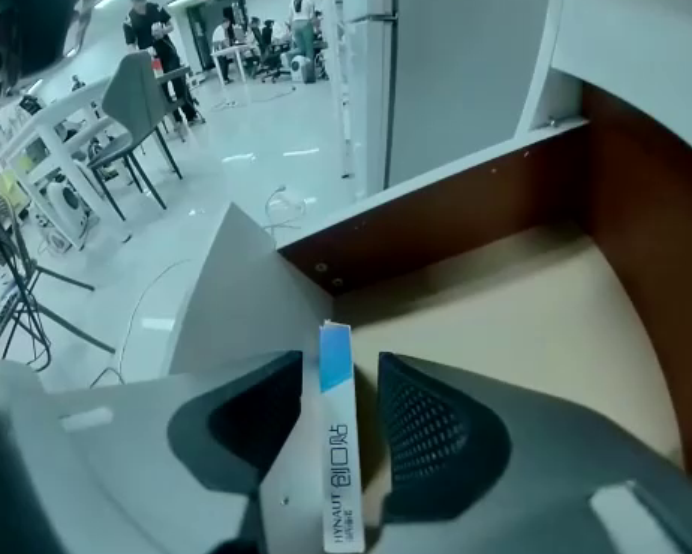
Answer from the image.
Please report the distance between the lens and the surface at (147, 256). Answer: ~0.85 m.
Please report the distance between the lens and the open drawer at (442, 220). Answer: ~0.16 m.
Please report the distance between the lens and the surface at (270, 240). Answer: ~0.18 m.
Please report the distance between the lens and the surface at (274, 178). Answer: ~1.12 m.
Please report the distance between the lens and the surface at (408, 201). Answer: ~0.14 m.
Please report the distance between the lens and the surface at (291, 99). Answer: ~2.01 m.
